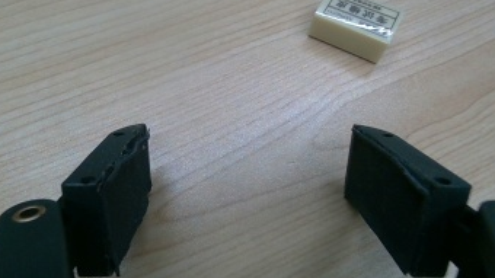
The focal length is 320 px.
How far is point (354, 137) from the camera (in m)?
0.087
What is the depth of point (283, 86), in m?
0.128
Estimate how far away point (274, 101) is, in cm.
12.5
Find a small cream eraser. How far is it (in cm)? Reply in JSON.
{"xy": [355, 22], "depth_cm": 12.7}
